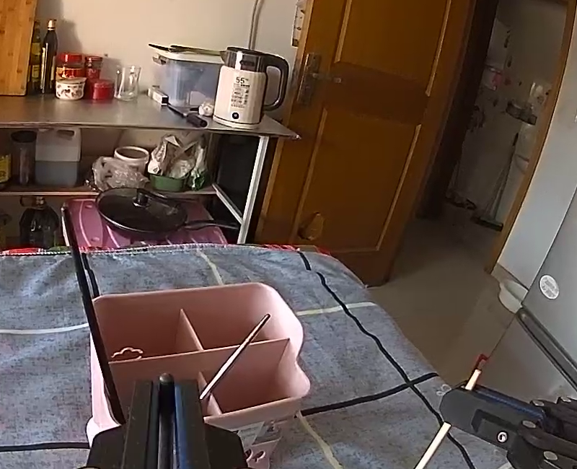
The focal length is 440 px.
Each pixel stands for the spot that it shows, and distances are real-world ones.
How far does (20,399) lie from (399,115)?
5.588ft

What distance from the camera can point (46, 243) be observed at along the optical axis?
57.16 inches

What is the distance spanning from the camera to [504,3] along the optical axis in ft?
9.490

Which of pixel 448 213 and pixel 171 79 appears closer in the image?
pixel 171 79

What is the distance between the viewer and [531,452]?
0.151m

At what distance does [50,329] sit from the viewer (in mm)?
414

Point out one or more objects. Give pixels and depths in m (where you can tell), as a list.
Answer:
- metal shelf rack (96, 123): 1.085 m
- pink divided caddy (211, 350)
- wooden door (377, 47): 1.530 m

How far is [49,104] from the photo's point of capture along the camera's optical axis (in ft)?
3.871

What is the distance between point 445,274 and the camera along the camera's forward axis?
2640 mm

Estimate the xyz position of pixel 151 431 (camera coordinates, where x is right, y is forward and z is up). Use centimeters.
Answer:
(-2.9, 8.9, -4.4)

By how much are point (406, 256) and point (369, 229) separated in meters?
0.798

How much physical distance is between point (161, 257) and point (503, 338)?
2.957 feet

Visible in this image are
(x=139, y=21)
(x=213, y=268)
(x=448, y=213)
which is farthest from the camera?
(x=448, y=213)

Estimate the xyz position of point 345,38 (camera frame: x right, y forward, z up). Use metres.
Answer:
(0.234, 1.451, 0.679)

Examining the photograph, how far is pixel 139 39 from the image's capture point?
1.442 metres

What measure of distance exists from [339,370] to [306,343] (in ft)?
0.179

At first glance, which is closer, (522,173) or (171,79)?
(171,79)

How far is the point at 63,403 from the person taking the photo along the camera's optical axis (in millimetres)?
339
